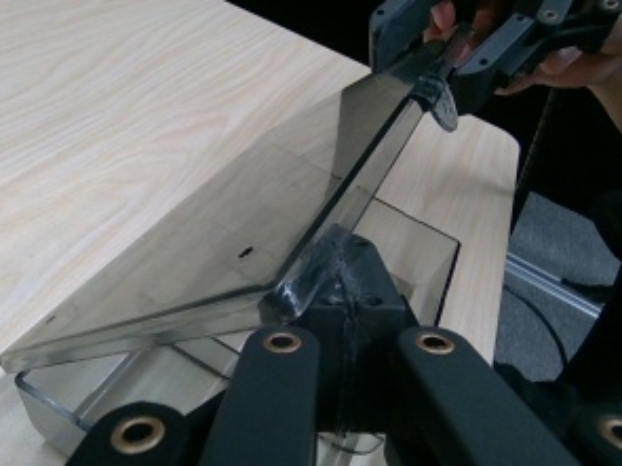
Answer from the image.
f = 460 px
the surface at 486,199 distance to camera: 15.3 in
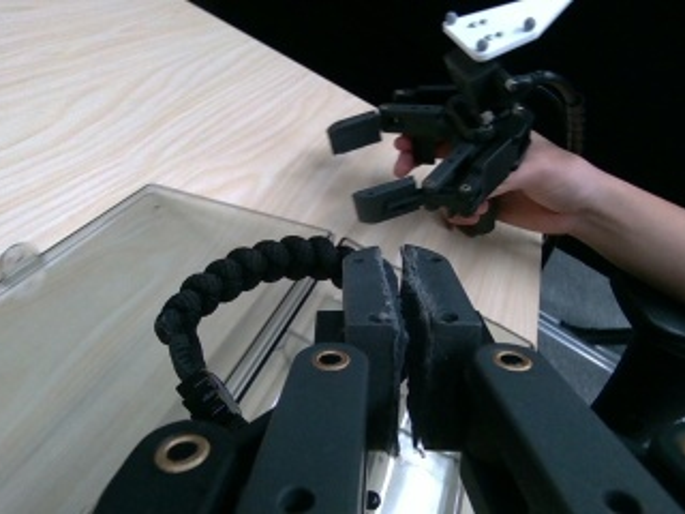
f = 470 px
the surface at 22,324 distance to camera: 8.2 in
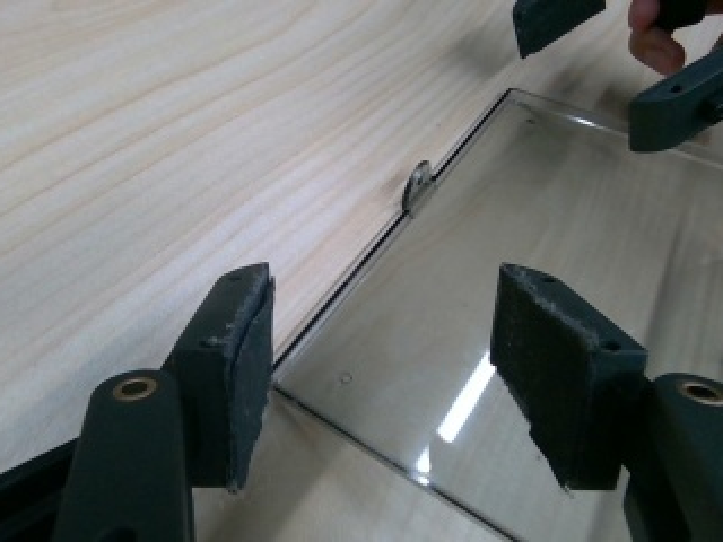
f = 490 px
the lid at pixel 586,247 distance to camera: 7.8 in
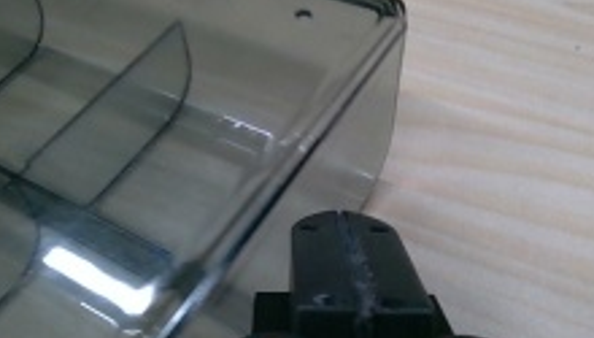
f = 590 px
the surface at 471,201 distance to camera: 5.8 in
